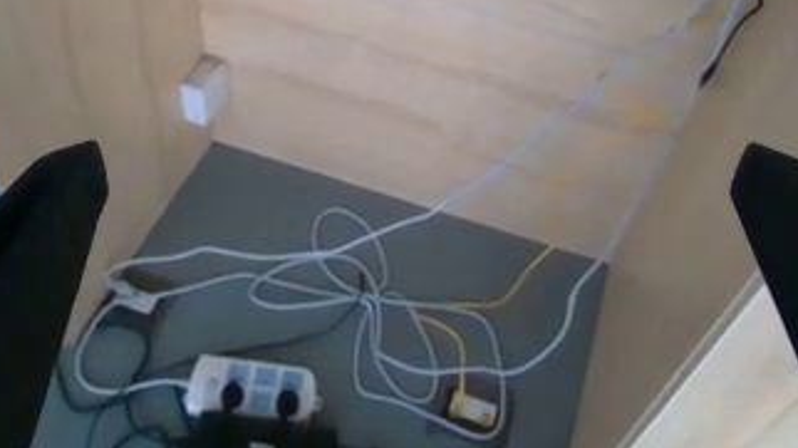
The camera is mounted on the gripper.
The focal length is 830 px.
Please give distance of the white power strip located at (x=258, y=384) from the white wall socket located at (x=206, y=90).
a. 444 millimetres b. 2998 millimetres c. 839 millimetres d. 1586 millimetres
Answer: a. 444 millimetres
